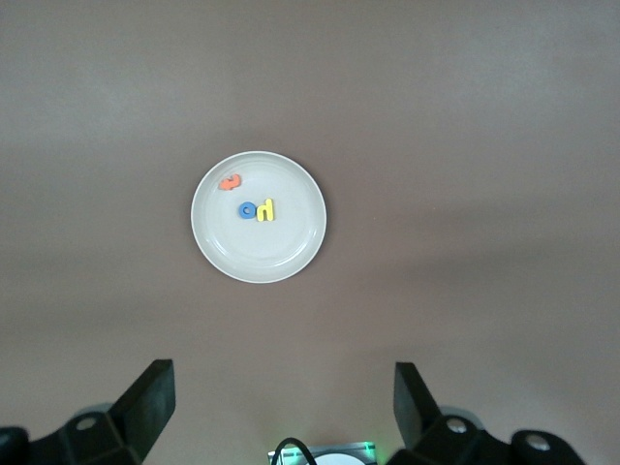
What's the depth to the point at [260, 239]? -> 0.580 metres.
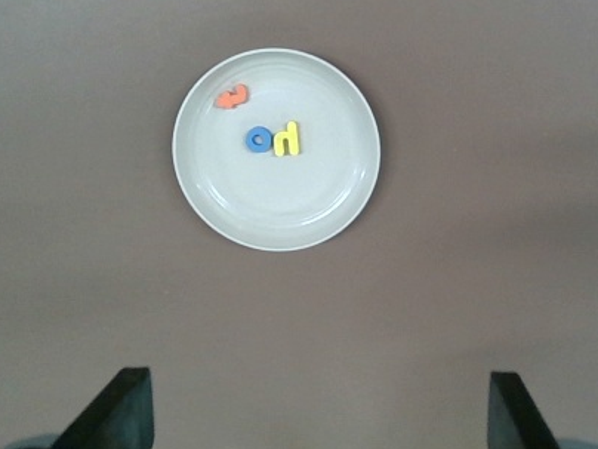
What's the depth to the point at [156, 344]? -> 0.659 metres.
